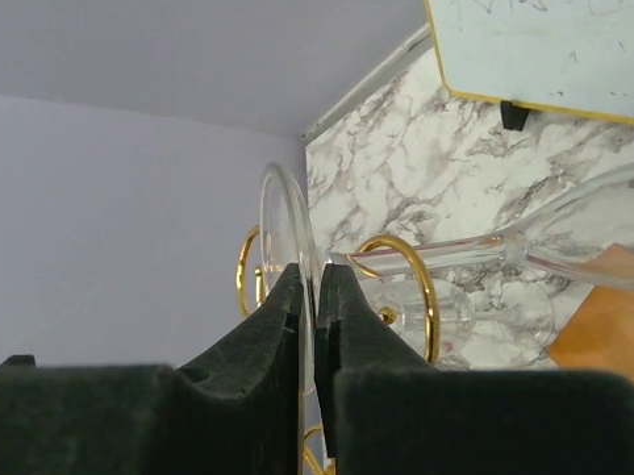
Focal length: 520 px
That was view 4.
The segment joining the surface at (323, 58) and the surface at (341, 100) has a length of 12 centimeters.
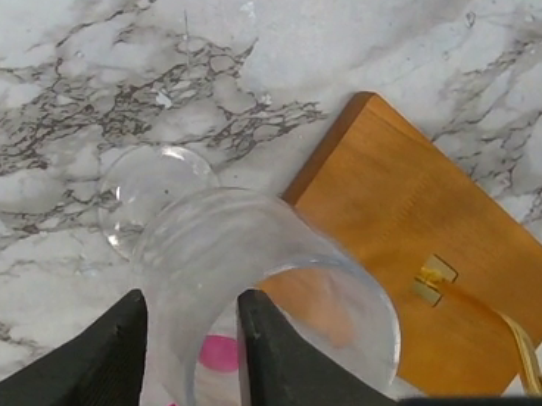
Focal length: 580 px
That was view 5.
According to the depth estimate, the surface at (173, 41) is 29 centimeters from the camera.
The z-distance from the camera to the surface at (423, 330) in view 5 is 36 centimeters.
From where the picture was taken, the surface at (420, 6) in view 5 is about 33 centimeters away.
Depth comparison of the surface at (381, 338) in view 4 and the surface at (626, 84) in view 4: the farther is the surface at (626, 84) in view 4.
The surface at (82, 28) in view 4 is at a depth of 66 centimeters.
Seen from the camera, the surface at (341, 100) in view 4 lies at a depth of 88 centimeters.
